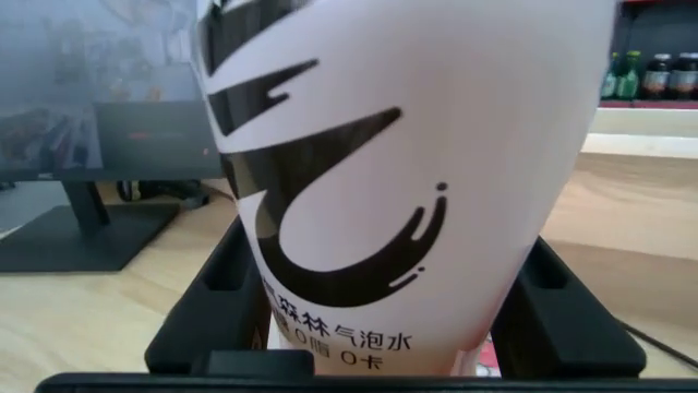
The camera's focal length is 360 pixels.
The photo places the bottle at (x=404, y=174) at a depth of 2.1 inches.
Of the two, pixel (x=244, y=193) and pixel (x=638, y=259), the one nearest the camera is pixel (x=244, y=193).
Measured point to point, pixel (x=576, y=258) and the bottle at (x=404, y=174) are 19.6 inches apart.
